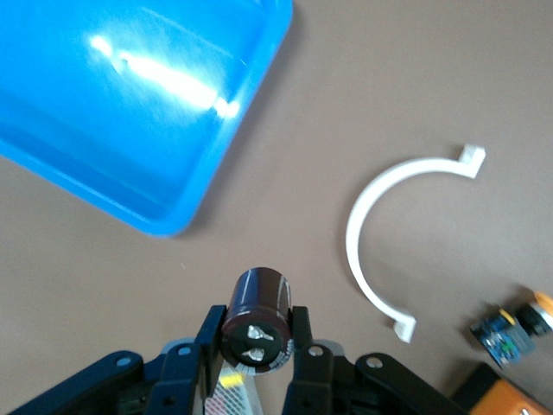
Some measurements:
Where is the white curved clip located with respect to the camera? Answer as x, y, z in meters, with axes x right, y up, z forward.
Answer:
(0.072, -0.032, 0.323)
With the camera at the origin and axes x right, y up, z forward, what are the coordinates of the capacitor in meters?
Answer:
(-0.009, -0.043, 0.133)
